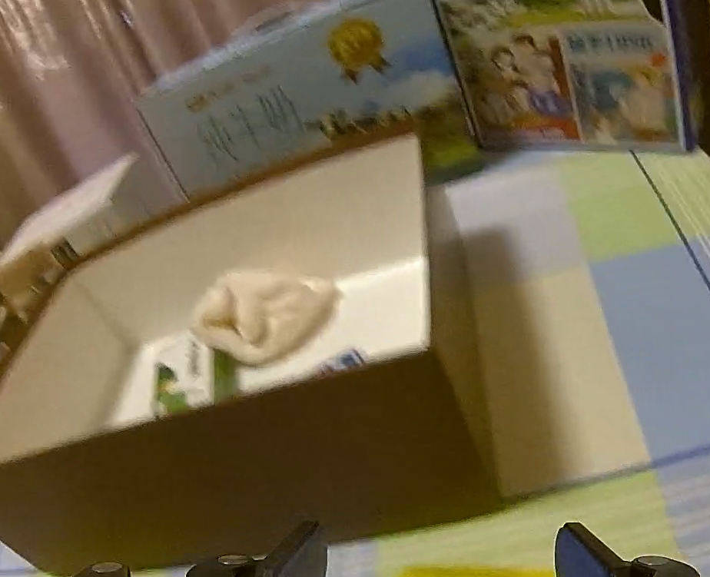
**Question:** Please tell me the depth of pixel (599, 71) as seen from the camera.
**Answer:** roughly 0.460 m

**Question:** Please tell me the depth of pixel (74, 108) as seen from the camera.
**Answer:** roughly 1.447 m

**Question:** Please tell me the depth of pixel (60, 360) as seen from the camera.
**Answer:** roughly 0.451 m

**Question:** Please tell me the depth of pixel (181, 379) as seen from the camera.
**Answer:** roughly 0.414 m

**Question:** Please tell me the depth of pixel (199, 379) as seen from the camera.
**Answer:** roughly 0.404 m

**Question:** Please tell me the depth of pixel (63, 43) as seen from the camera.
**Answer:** roughly 1.334 m

